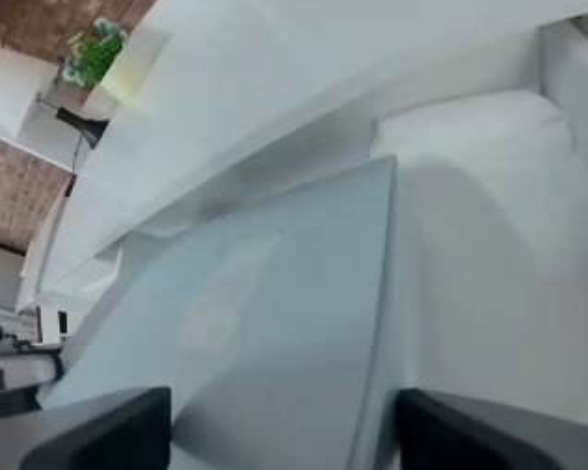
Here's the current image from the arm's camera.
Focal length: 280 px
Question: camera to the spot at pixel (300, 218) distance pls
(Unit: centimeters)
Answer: ~13.5 cm

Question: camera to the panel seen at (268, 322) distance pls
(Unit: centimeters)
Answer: ~10.1 cm

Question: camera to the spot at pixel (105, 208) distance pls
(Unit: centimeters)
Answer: ~37.7 cm

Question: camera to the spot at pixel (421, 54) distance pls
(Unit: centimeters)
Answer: ~13.1 cm

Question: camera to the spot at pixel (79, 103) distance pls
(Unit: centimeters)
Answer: ~75.2 cm

